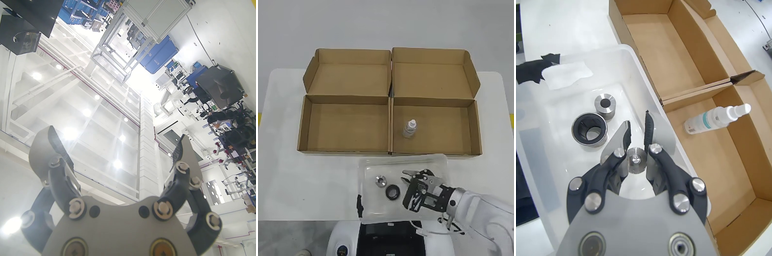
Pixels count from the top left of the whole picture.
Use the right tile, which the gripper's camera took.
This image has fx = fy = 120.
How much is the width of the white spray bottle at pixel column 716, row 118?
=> 1.5 in
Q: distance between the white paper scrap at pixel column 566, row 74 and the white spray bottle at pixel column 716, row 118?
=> 10.6 in
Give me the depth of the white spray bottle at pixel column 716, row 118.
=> 7.9 in
